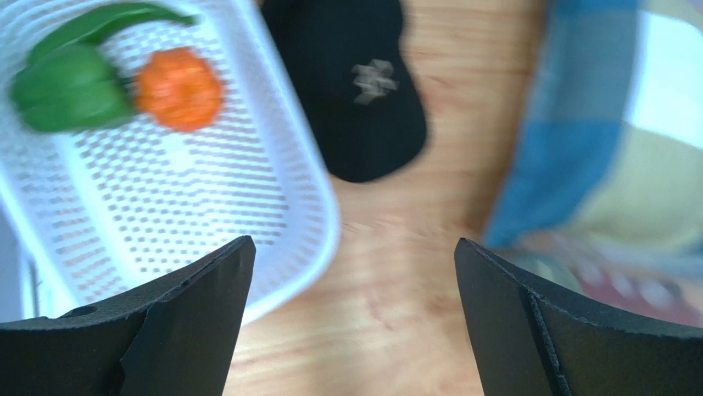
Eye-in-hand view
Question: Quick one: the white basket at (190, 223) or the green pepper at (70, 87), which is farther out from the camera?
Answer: the white basket

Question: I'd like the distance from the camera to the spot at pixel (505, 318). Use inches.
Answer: around 3.9 inches

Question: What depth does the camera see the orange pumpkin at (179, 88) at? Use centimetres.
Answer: around 33.4 centimetres

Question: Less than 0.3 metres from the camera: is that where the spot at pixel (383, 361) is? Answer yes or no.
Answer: no

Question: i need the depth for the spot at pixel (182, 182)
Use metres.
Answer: around 0.388 metres

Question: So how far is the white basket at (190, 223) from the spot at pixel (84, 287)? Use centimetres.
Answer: around 11.2 centimetres

